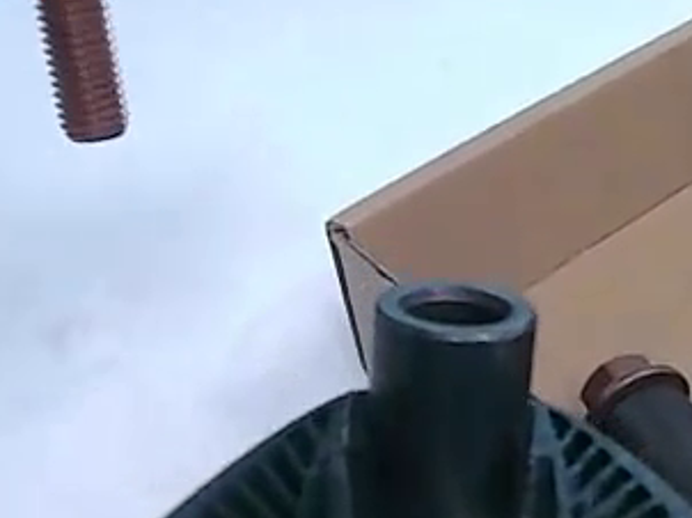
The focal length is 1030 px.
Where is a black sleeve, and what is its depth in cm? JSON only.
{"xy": [450, 441], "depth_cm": 11.8}
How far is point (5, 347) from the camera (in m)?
0.24
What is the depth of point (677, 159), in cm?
26.5
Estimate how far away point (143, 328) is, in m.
0.24
